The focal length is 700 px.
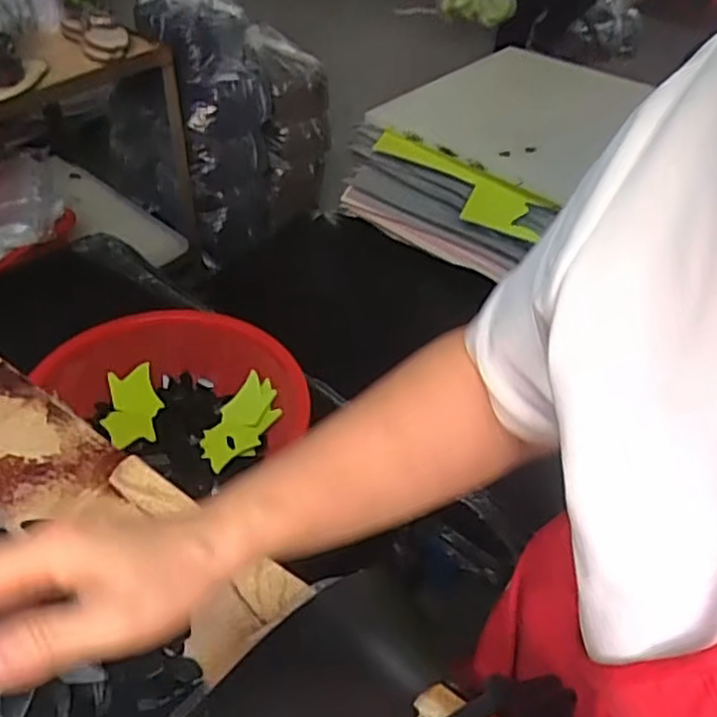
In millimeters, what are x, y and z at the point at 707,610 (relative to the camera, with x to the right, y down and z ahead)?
(123, 89, 246)

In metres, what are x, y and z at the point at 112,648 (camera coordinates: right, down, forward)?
(-0.100, 0.117, 0.283)

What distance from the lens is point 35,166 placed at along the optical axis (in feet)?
5.535

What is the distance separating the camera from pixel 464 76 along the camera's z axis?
172.8 centimetres

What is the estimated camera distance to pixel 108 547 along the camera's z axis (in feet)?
1.006

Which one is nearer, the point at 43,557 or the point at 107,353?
the point at 43,557

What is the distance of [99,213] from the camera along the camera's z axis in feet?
5.728

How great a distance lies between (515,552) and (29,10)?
1403 millimetres

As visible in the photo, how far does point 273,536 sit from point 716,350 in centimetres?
21.5

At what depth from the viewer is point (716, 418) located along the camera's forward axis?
233 millimetres

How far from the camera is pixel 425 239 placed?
1.664m

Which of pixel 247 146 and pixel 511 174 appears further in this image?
pixel 247 146

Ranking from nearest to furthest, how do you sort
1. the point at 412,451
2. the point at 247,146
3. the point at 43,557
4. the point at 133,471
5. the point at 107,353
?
the point at 43,557 → the point at 412,451 → the point at 133,471 → the point at 107,353 → the point at 247,146

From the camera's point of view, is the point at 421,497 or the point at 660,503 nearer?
the point at 660,503

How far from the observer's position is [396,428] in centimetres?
37.5

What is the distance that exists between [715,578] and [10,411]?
20.60 inches

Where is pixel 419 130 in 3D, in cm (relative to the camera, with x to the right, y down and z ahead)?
(14.6, -54.6, 167.4)

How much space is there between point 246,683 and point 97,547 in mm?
141

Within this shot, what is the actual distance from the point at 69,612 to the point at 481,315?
25.3 cm

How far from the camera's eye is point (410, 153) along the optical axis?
1.649m

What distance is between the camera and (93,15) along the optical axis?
1337 millimetres

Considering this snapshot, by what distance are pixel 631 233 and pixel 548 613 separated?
331 mm

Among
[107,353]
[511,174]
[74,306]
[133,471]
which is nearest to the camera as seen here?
[133,471]
